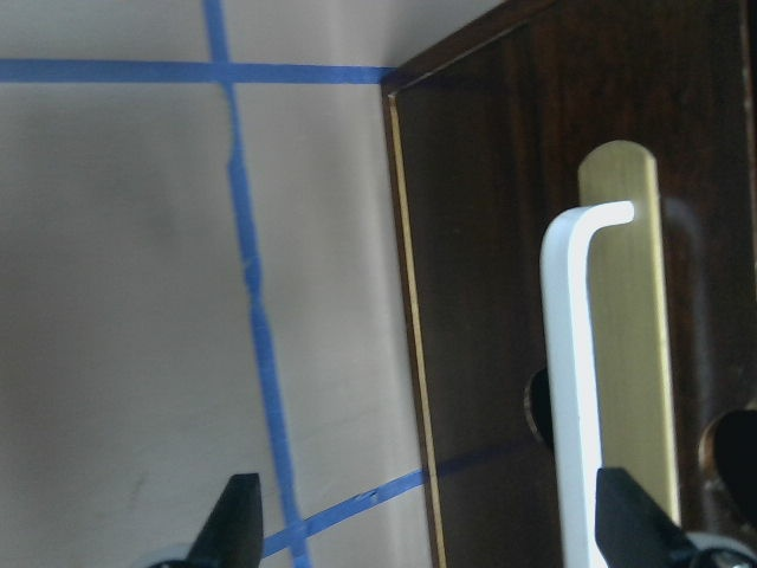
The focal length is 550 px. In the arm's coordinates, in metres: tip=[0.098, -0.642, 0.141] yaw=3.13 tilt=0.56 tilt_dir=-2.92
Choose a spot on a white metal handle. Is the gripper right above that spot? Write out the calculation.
White metal handle: pixel (569, 236)
Where the gripper would land: (262, 401)
Offset right in the image ≈ 0.048 m
Offset up in the image ≈ 0.073 m
Image right, in the arm's axes = (cos(yaw), sin(yaw)) = (cos(3.13), sin(3.13)) = (-1.000, 0.012)
Image up, in the arm's axes = (-sin(yaw), cos(yaw)) = (-0.012, -1.000)
Move = offset right × image right + offset up × image up = 0.048 × (-1.000, 0.012) + 0.073 × (-0.012, -1.000) = (-0.049, -0.072) m
Goal = tip + move = (0.098, -0.642) + (-0.049, -0.072) = (0.049, -0.714) m
Distance to move = √((-0.049)² + (-0.072)²) = 0.087 m
Lined up (within 0.02 m)? 0.087 ≥ 0.02, so no
